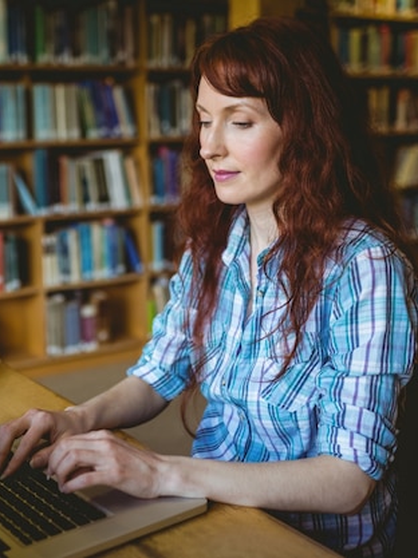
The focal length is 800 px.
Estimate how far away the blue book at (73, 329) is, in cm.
403.5
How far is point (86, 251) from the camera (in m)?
4.062
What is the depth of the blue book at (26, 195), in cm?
385.7
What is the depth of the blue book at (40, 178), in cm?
387.5
